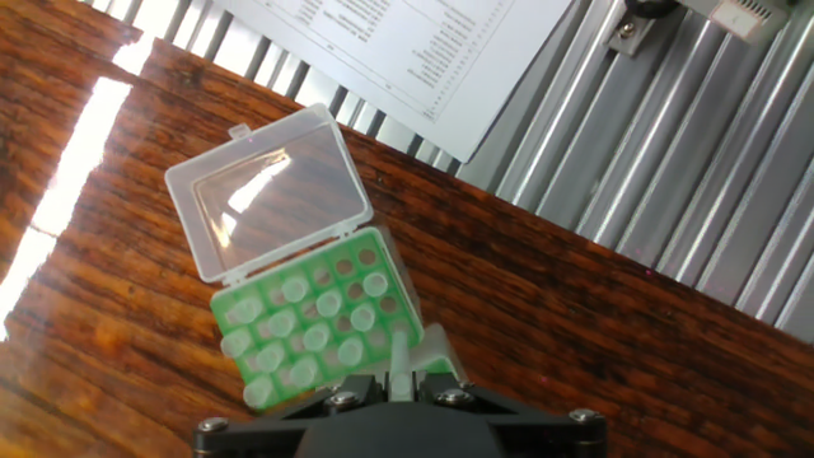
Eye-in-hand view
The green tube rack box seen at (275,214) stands 150 millimetres high.
